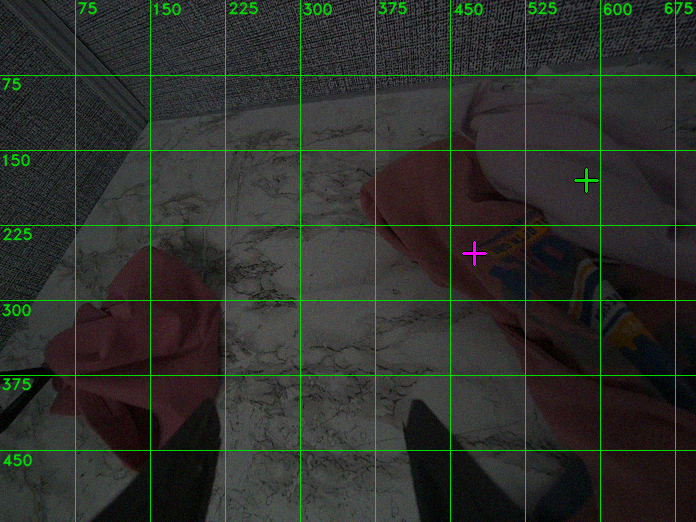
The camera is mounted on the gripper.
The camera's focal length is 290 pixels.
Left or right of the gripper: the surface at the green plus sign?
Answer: Right
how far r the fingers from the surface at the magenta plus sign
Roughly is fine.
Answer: 17 cm
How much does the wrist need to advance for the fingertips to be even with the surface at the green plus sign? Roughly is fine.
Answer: 10 cm
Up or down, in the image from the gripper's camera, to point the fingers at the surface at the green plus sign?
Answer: Up
